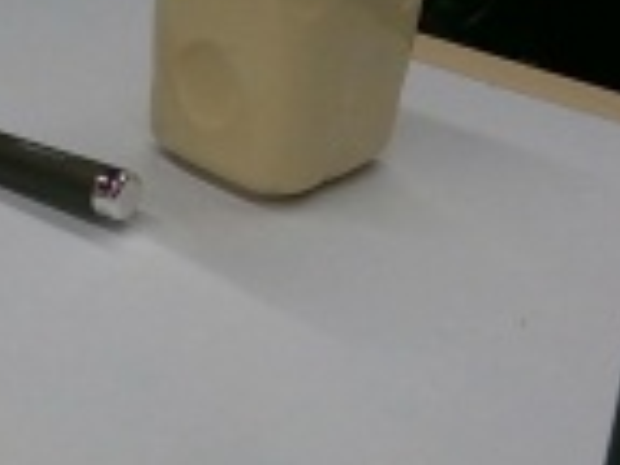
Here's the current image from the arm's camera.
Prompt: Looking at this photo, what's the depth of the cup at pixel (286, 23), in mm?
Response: 336 mm

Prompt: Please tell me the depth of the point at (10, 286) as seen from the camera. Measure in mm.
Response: 302 mm

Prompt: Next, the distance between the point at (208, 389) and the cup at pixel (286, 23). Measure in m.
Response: 0.134 m

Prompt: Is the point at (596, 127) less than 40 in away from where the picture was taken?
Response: yes

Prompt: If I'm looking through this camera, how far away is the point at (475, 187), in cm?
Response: 41.1 cm

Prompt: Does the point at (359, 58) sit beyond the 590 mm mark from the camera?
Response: no

